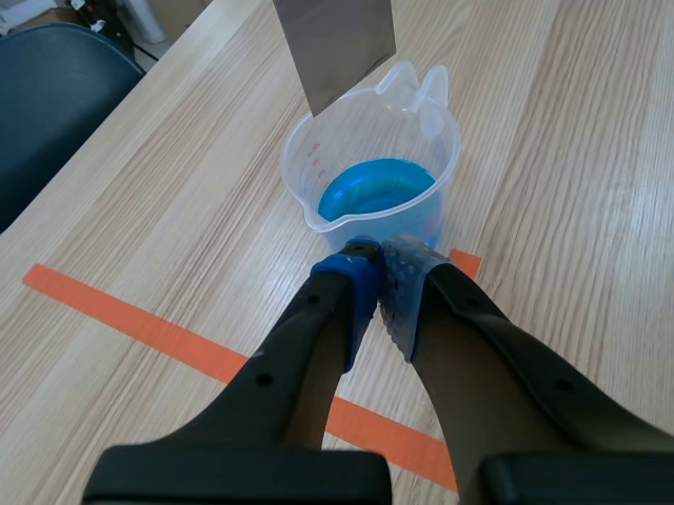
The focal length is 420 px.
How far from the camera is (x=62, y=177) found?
399 mm

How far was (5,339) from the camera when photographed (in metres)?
0.313

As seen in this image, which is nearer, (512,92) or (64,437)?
(64,437)

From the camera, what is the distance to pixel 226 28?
47.6 centimetres

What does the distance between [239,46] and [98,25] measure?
1.421 meters

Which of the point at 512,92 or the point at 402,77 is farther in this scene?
the point at 512,92

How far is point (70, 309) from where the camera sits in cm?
31.4

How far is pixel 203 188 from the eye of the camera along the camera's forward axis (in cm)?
35.0

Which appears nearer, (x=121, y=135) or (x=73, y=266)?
(x=73, y=266)

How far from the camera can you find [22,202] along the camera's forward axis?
0.464 metres

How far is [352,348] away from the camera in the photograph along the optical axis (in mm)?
113

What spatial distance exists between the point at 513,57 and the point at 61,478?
0.452 m

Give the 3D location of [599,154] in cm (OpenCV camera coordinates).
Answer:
(18.0, -7.4, 28.5)

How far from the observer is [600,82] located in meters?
0.317

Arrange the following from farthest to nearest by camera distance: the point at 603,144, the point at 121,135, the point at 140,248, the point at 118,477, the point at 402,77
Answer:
1. the point at 121,135
2. the point at 140,248
3. the point at 603,144
4. the point at 402,77
5. the point at 118,477

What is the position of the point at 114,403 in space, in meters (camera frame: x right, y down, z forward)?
(-0.147, 0.093, 0.266)

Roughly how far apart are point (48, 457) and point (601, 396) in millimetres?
313

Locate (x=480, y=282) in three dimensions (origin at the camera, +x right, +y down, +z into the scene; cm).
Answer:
(8.6, 1.4, 25.6)

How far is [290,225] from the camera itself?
0.310 meters

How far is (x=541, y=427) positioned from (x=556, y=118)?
30.7cm

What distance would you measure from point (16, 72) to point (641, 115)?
1.895 feet

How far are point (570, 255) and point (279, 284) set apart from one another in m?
0.187

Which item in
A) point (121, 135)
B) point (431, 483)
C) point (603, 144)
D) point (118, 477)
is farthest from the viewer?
point (121, 135)
